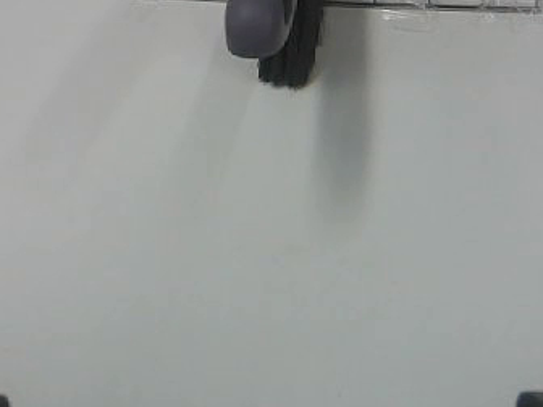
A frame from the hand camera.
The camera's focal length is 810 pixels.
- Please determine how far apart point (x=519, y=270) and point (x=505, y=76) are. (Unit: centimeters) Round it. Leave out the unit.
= 16
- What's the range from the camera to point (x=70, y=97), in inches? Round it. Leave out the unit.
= 21
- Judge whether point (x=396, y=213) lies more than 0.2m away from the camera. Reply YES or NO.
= YES
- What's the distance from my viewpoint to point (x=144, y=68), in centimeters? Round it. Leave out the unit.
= 55
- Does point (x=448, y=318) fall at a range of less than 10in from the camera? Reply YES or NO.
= NO
